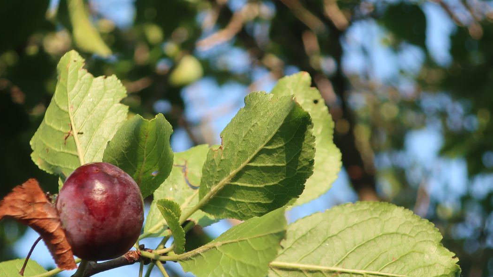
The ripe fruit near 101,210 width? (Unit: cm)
2.9 cm
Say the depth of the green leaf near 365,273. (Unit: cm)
28.6 cm
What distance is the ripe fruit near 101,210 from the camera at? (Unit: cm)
25.3 cm
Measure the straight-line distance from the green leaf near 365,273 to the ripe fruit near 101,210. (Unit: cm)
9.3 cm
